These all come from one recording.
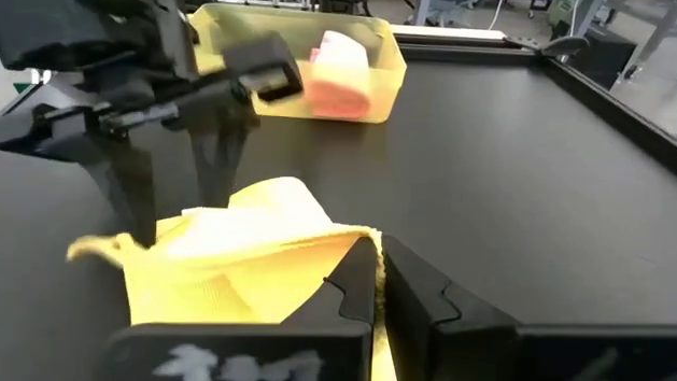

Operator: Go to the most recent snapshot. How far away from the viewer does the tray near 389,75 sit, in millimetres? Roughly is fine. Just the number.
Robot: 366
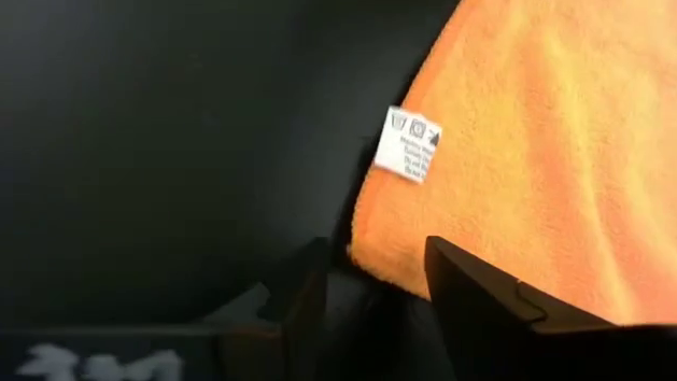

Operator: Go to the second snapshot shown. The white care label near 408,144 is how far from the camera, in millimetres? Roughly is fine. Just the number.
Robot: 117
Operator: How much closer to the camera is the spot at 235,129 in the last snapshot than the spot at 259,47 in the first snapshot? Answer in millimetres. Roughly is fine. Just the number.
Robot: 74
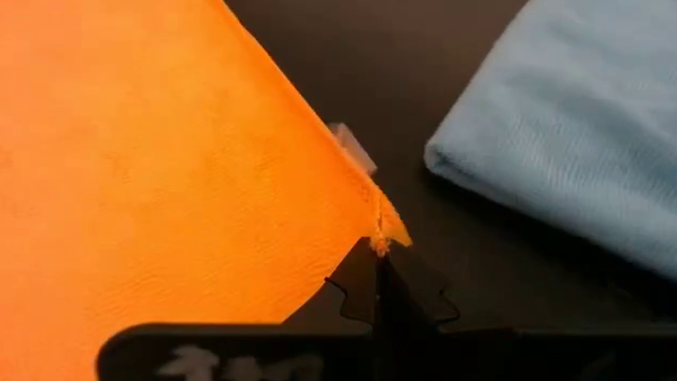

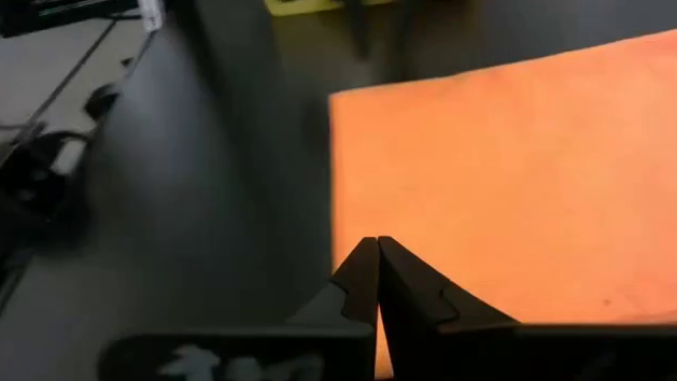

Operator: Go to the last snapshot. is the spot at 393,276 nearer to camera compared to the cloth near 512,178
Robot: Yes.
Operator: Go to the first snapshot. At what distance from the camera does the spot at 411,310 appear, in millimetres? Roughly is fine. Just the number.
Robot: 70
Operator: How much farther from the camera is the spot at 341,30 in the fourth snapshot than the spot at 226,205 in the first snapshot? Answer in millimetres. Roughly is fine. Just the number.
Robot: 138
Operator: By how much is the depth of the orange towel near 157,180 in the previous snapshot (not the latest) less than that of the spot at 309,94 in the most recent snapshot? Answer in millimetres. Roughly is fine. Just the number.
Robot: 153
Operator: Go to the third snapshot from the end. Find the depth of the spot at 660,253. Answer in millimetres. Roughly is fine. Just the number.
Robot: 135
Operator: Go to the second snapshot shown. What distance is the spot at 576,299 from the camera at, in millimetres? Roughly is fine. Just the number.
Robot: 123
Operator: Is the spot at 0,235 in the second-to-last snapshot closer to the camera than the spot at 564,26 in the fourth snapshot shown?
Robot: Yes.
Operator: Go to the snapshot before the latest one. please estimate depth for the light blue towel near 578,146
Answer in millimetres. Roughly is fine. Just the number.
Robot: 128
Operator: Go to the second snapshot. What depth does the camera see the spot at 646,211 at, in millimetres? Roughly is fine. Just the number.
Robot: 138
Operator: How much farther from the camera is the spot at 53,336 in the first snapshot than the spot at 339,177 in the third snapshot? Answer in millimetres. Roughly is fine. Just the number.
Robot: 61
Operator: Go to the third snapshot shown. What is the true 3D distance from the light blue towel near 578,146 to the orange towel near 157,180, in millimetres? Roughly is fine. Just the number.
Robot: 161
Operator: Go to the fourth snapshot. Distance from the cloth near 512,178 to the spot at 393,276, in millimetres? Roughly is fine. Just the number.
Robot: 150
